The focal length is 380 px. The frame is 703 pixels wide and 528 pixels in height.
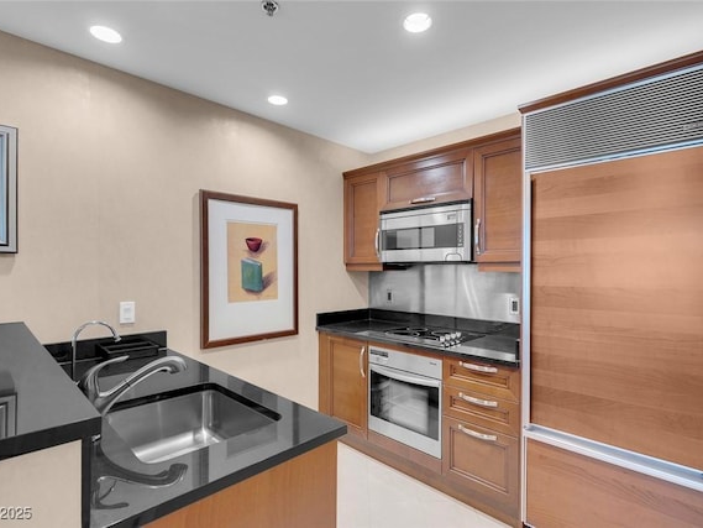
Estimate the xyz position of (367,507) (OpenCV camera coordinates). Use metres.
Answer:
(0.10, 1.44, 2.26)

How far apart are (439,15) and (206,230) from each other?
68.9 inches

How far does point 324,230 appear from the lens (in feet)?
10.5

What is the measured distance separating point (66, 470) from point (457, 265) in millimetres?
2715

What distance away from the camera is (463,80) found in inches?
87.4

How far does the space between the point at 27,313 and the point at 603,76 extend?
3.26 meters

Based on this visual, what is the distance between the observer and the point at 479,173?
2470 mm

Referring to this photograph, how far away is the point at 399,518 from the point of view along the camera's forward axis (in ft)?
7.09

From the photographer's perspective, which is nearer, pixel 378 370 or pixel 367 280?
pixel 378 370

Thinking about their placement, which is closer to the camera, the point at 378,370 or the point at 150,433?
the point at 150,433

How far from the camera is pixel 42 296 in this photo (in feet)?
6.18

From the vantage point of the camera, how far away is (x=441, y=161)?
8.82ft

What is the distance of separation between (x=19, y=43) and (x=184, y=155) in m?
0.85

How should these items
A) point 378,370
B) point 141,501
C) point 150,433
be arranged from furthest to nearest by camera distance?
point 378,370, point 150,433, point 141,501

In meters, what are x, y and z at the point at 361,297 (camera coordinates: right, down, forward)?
(0.09, 0.31, 3.54)

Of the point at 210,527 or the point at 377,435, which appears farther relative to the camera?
the point at 377,435

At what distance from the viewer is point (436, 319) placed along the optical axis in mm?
3107

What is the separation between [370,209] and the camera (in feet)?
10.4

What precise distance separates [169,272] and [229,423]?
114 centimetres

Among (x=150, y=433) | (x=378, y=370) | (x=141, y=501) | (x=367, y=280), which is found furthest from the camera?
(x=367, y=280)

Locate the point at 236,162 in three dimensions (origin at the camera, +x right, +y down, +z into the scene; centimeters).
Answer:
(-79, -69, 263)

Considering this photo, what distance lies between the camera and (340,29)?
1.75 metres

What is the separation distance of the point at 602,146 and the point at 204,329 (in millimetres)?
2370
